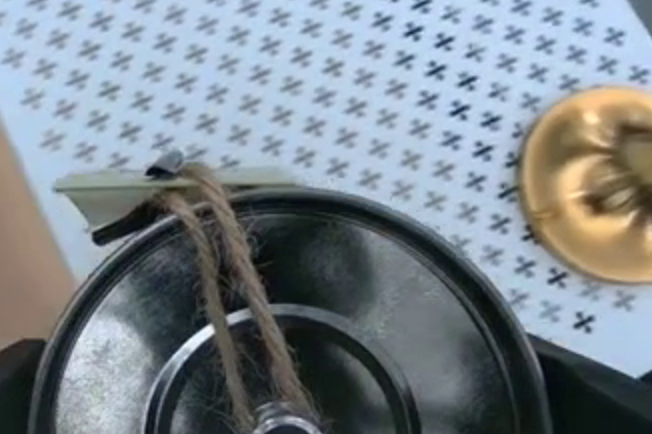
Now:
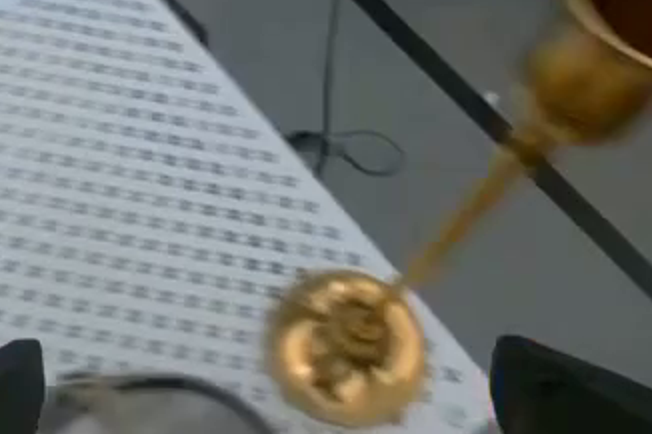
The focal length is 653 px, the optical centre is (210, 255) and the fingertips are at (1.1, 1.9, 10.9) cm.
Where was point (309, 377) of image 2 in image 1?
[564, 215]
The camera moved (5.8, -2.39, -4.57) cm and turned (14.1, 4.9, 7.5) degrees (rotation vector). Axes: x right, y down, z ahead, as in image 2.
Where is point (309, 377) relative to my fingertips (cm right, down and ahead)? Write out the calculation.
Match in image 1: (564, 215)
Lens distortion: small
Without the rotation = (564, 215) rotated by (-14.1, -4.9, -7.5) degrees = (499, 334)
Disparity in x = 499 − 309 = 190 px
Pixels from centre = 499 − 210 = 289 px
Depth = (focal length × move right − pixels from centre × move ahead) ÷ disparity = (653 × 5.8 − 289 × (-4.57)) ÷ 190 = (3787.4 − (-1320.73)) ÷ 190 = 5108.13 ÷ 190 = 26.9 cm
Right of the camera = (x − centre x) × depth ÷ focal length = (309 − 210) × 26.9 ÷ 653 = 4.1 cm
Down from the camera = (y − centre y) × depth ÷ focal length = (377 − 255) × 26.9 ÷ 653 = 5.0 cm
Offset = (right, down, depth) − fingertips = (4.1, 5.0, 26.9) − (1.1, 1.9, 10.9) = (3.0, 3.1, 16.0) cm
Would closing now pinch that exact spot? no
